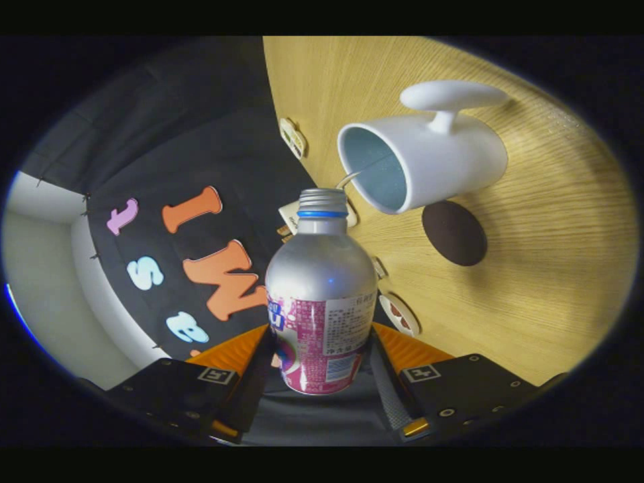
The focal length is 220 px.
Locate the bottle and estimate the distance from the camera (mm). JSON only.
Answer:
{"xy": [317, 296], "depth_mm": 100}

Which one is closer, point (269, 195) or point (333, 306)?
point (333, 306)

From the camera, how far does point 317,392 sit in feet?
0.365

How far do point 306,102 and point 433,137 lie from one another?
39.1 centimetres

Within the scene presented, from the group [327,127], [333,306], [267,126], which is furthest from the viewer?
[267,126]

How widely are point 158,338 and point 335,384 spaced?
1281 mm

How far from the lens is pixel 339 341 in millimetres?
106

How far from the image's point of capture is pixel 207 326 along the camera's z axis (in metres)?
0.897

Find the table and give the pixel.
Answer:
(548, 269)

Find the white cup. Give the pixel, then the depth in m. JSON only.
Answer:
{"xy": [435, 161], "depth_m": 0.107}

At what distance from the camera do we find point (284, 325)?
0.354 feet

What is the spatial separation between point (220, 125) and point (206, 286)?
2.722 feet

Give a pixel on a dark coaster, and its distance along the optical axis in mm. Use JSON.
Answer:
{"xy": [454, 233], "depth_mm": 221}

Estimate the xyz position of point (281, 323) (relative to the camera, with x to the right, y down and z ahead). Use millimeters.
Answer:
(-22, 50, 109)

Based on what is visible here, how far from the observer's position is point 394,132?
105 millimetres

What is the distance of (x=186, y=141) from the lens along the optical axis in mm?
739

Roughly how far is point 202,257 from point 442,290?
0.901m

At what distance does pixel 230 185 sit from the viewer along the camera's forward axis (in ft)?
2.744

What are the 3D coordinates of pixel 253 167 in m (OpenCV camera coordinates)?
(-0.280, -0.358, 0.839)

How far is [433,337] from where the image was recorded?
433 mm
